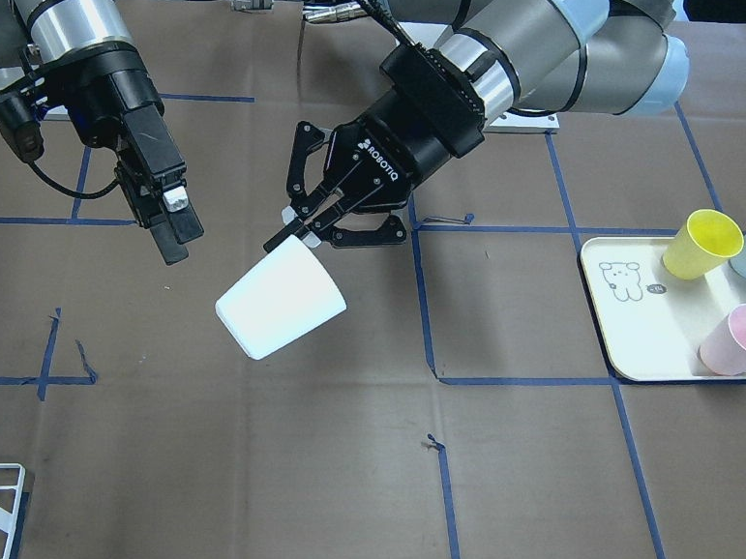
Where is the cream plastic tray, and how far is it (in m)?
(653, 324), 0.920 m
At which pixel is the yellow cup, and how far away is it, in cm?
(706, 240), 93.7 cm
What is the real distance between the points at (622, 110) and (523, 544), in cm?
48.5
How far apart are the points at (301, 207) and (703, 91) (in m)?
0.97
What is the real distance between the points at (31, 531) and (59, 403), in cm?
15.0
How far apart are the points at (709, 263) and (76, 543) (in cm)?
87.6
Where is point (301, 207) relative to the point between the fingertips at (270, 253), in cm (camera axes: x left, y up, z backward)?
-2.5, 3.6, 1.0
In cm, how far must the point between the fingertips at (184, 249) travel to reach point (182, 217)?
5.8
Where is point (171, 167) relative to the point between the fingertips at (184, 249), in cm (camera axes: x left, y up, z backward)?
-0.2, 5.7, 6.7
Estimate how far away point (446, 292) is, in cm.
93.3
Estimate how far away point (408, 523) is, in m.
0.78
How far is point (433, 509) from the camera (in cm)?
78.7
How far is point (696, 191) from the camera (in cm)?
104.2
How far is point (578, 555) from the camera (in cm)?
76.9
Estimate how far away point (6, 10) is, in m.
0.62
